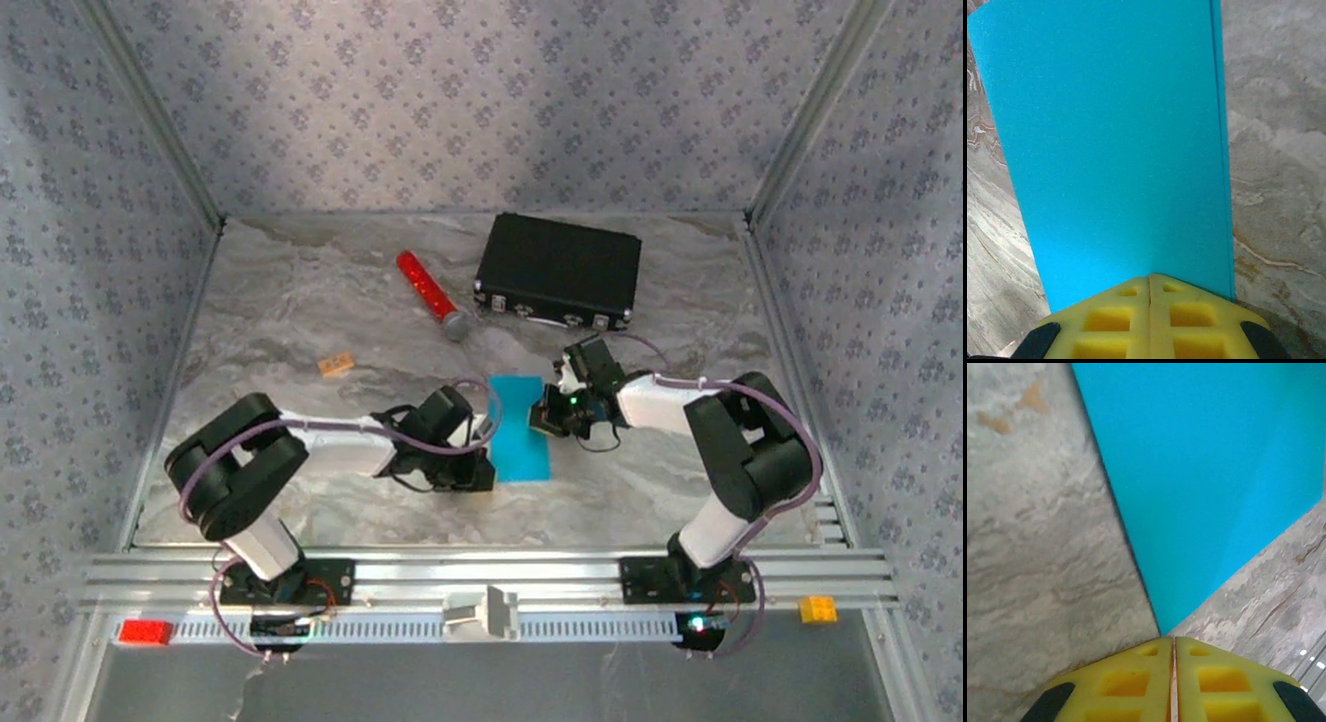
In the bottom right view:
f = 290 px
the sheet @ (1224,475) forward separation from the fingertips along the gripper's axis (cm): 1.6
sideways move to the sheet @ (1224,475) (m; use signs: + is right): 0.015
